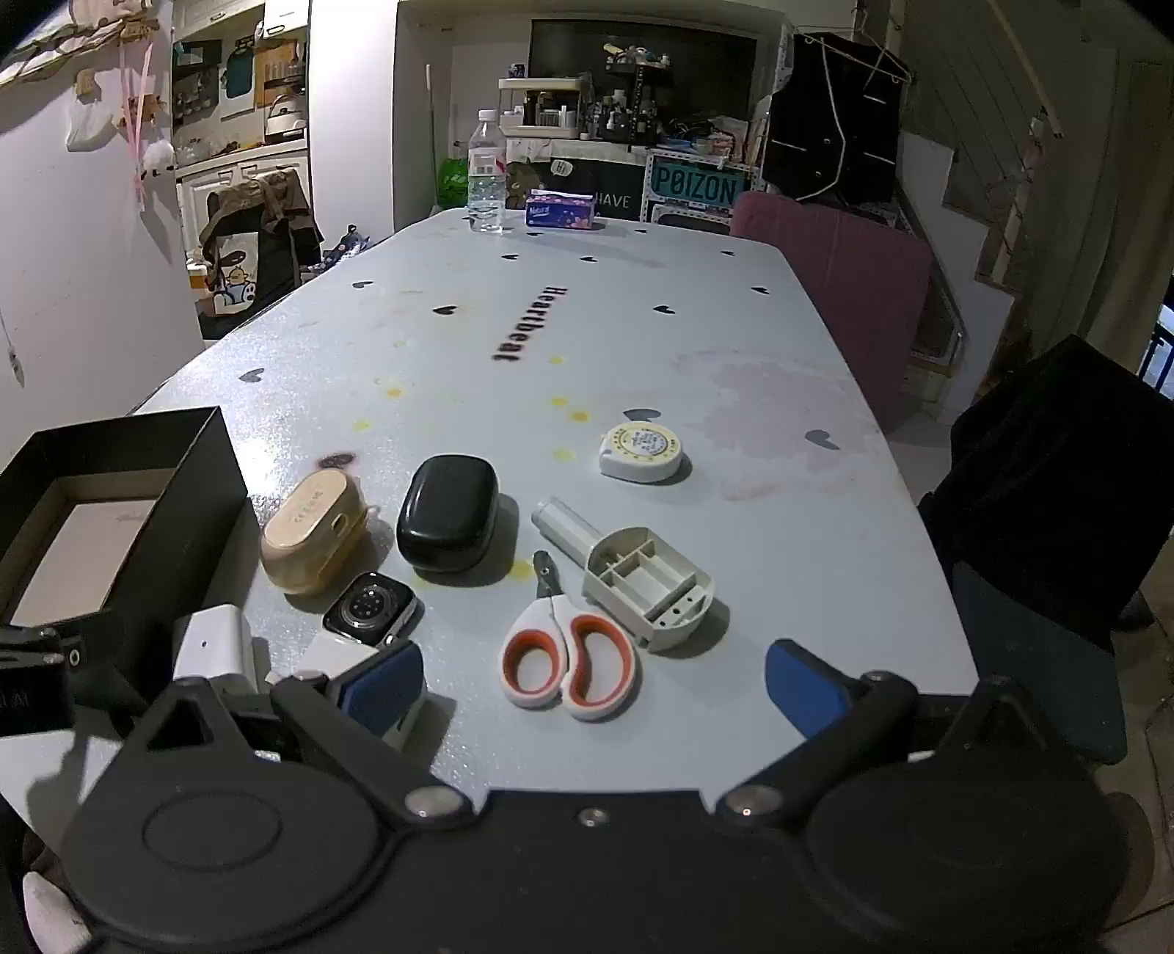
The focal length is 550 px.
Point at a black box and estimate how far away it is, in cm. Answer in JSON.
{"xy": [136, 571], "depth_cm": 17.3}
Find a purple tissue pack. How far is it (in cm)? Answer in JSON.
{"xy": [548, 210], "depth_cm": 86.2}
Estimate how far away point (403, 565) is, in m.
0.28
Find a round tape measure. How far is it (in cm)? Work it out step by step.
Position in the image: (642, 452)
Edges: (601, 444), (680, 459)
Size in the image = √((680 - 601)² + (459 - 444)²) = 80 px
Physical size ≈ 5.3 cm
Distance from the camera = focal length · physical size / size in the image = 550 · 5.3 / 80 = 36.4 cm
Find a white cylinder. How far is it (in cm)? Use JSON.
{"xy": [556, 521], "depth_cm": 29.4}
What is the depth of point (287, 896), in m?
0.04
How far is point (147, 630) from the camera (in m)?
0.18
